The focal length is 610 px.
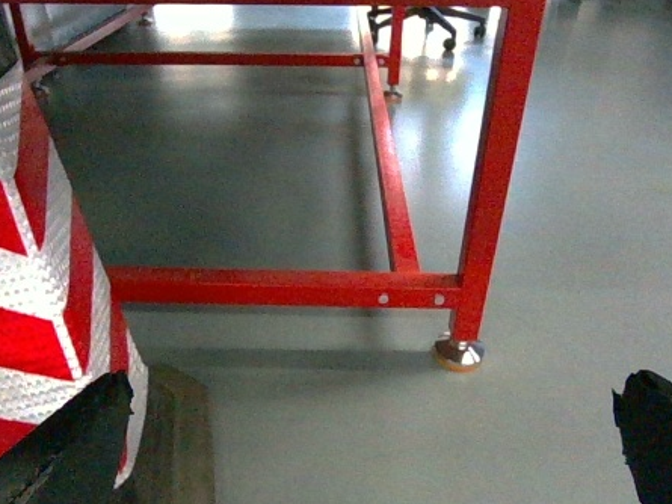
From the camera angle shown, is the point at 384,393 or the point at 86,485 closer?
the point at 86,485

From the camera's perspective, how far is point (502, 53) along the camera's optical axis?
0.677 metres

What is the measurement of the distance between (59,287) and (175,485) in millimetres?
304

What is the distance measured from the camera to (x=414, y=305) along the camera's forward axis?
87.0 cm

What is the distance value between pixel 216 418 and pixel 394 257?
0.352 m

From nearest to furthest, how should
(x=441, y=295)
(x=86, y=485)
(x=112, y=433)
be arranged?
(x=86, y=485) → (x=112, y=433) → (x=441, y=295)

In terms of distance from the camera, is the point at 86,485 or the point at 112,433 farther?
the point at 112,433

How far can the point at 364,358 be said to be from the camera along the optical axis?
93.4cm

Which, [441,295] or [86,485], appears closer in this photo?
[86,485]

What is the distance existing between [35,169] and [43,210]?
0.117ft

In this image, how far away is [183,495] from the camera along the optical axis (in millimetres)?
687

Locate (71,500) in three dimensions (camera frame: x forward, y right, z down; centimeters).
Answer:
(7.7, -3.4, 3.2)

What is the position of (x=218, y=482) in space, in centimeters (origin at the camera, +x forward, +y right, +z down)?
(73.1, -14.4, 28.1)

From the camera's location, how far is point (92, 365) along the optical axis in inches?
22.40

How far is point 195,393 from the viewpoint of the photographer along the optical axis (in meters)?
0.826

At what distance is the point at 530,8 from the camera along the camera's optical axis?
64.8 cm

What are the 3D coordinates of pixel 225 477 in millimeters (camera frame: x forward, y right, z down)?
(738, -136, 278)

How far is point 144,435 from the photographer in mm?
706

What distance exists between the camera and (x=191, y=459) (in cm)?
73.1

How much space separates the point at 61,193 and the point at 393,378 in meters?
0.542

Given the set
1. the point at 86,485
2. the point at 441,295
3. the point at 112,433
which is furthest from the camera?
the point at 441,295

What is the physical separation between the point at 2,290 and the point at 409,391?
1.874 feet

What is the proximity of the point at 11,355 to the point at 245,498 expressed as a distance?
13.07 inches
